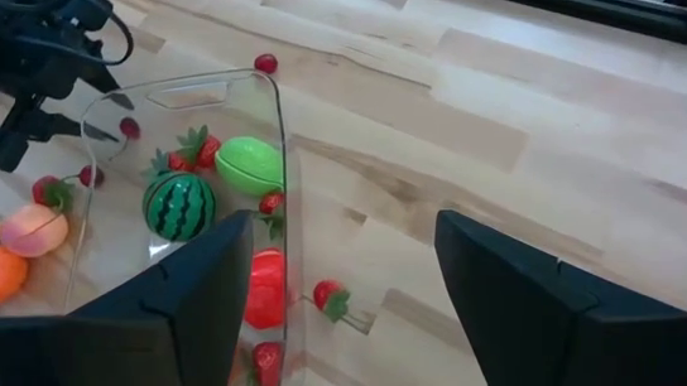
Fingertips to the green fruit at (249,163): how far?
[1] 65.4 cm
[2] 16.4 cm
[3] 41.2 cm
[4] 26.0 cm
4
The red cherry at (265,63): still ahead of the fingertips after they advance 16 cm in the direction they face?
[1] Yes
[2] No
1
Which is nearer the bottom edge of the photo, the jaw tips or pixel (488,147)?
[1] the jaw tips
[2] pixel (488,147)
1
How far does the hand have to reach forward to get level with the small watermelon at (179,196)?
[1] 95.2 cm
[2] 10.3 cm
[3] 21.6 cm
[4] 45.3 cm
3
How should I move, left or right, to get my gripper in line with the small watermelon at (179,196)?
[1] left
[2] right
1
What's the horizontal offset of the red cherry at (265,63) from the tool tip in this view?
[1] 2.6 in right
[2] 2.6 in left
2
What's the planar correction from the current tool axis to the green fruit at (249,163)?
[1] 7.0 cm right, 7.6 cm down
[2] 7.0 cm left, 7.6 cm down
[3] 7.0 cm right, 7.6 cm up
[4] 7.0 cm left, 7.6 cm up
2
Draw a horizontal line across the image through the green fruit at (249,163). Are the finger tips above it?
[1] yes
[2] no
2
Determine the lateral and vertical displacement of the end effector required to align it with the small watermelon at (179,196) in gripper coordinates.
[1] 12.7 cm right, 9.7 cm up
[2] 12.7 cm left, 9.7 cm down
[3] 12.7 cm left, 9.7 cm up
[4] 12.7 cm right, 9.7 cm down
2
